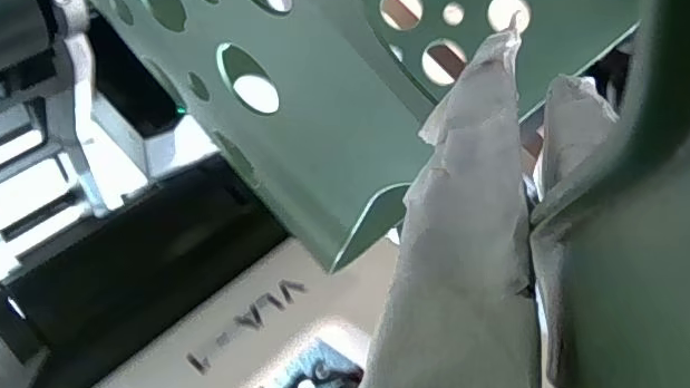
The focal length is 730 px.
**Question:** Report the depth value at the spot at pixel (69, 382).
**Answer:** 34.4 cm

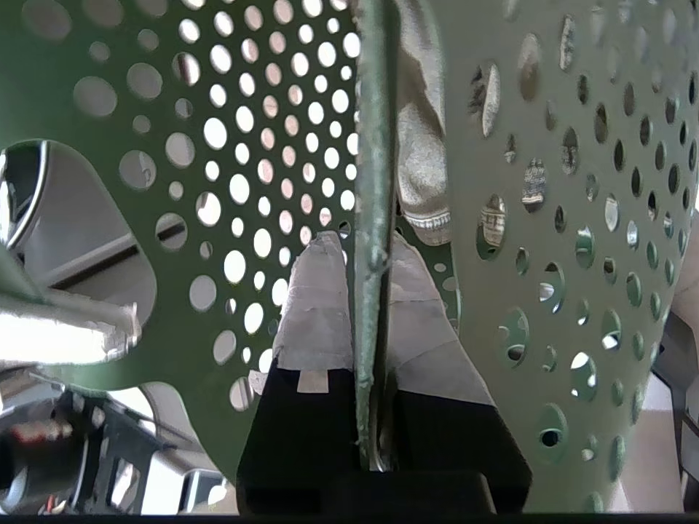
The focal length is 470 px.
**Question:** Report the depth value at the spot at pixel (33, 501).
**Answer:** 54.2 cm

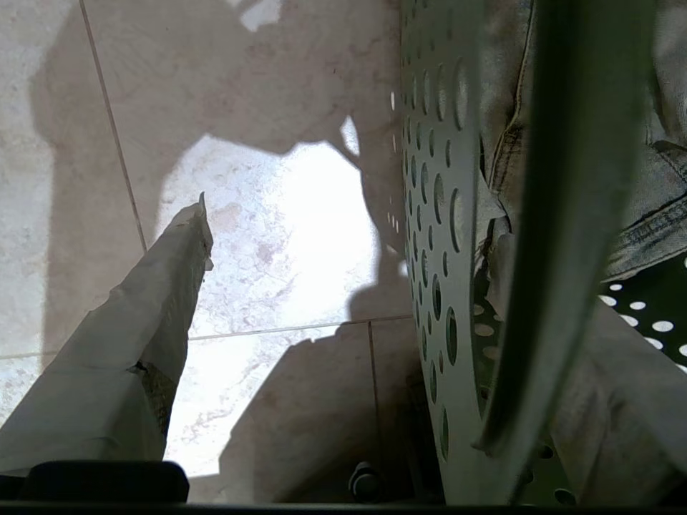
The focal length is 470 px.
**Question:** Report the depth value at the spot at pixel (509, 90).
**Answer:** 36.0 cm

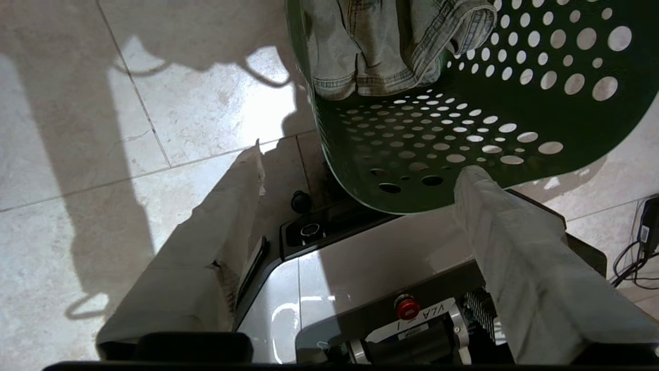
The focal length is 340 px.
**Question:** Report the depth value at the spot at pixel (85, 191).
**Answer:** 51.1 cm

